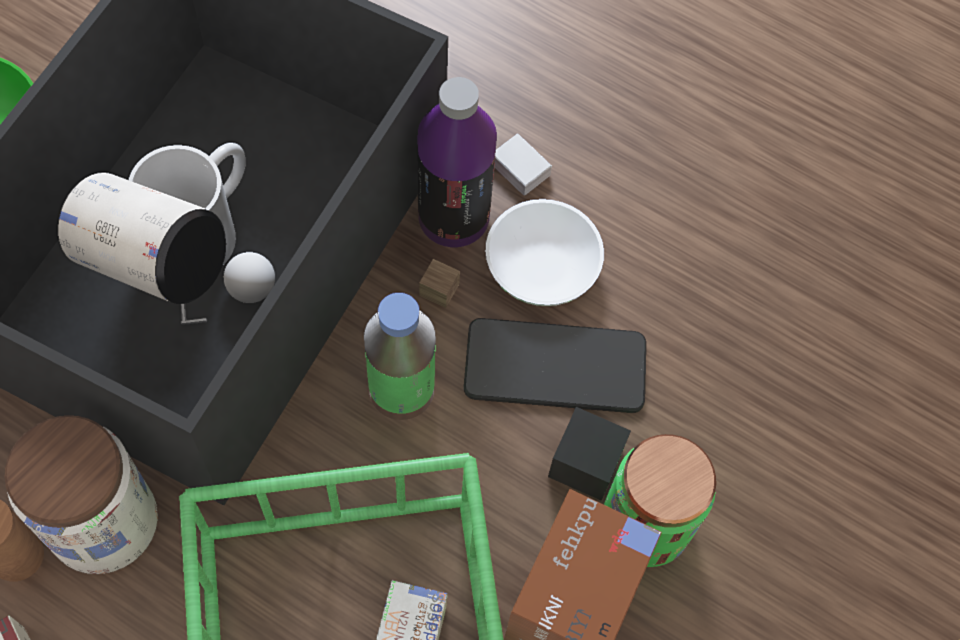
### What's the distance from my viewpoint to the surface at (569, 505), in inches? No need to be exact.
36in

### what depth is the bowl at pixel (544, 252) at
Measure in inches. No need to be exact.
46in

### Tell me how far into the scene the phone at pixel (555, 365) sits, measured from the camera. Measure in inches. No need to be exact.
44in

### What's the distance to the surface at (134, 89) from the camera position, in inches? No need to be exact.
46in

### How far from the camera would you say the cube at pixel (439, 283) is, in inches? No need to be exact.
45in

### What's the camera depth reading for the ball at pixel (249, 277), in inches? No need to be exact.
44in

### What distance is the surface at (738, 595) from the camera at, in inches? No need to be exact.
42in

